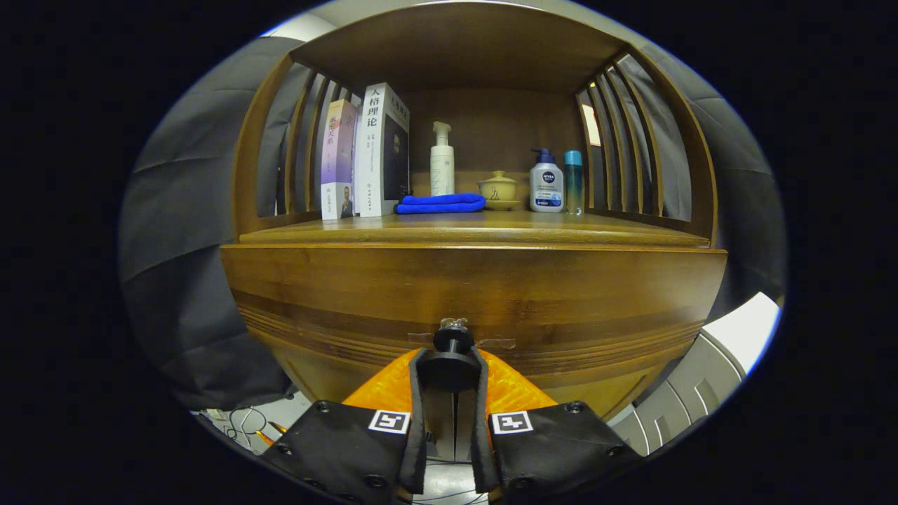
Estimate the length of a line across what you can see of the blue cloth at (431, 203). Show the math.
Actual size ≈ 13.4 cm
Edge pixels: (397, 205), (484, 202)
Apparent size = sqrt((484 - 397)^2 + (205 - 202)^2) = 87 px
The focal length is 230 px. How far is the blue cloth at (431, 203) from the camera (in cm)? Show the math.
Distance from the camera = focal length * actual size / apparent size = 230 * 13.4 / 87 = 35.4 cm
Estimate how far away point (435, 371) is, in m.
0.116
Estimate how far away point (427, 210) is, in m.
0.331
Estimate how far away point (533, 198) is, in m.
0.388
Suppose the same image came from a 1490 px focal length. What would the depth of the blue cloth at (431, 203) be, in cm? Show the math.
Distance from the camera = focal length * actual size / apparent size = 1490 * 13.4 / 87 = 229.5 cm
